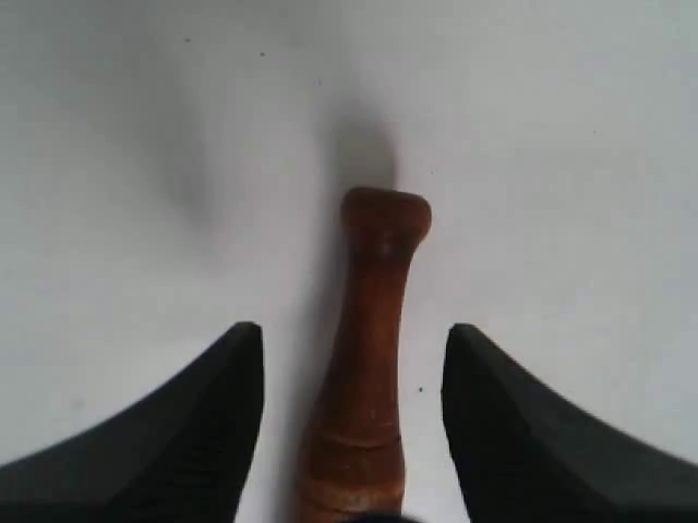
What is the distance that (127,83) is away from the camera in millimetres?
142

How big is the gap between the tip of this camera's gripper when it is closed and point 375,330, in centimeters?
2.9

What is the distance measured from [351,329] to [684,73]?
0.136 m

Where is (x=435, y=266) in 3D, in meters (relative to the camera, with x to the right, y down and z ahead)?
(0.027, 0.008, 0.165)

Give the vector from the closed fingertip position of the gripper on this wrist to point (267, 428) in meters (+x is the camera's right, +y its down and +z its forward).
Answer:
(-0.025, 0.022, 0.040)

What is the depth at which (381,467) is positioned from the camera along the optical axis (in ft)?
0.472

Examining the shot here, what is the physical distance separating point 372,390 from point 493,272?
55 mm

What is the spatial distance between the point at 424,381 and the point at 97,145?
0.116 meters

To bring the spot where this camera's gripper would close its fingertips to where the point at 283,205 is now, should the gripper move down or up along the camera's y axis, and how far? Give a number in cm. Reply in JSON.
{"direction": "up", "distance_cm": 4.4}

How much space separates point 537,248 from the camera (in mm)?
171

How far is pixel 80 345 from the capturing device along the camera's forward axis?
0.146 meters

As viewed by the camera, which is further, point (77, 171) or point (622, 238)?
point (622, 238)

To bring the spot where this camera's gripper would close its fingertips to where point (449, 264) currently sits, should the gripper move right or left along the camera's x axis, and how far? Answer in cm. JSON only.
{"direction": "right", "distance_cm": 3.0}

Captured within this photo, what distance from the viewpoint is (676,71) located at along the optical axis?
0.174 m

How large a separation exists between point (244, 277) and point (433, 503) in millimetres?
96

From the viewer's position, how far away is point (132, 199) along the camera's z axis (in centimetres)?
14.5

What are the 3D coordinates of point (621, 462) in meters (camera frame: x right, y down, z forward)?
(0.032, 0.026, 0.064)

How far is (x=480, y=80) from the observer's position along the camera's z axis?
0.161m

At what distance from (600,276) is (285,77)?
11.8cm

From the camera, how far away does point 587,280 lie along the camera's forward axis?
0.176 meters

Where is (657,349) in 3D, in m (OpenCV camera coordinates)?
(0.105, 0.037, 0.185)

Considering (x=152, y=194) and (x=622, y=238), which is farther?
(x=622, y=238)

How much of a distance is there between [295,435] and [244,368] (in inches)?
2.82

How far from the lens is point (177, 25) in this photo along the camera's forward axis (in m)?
0.142
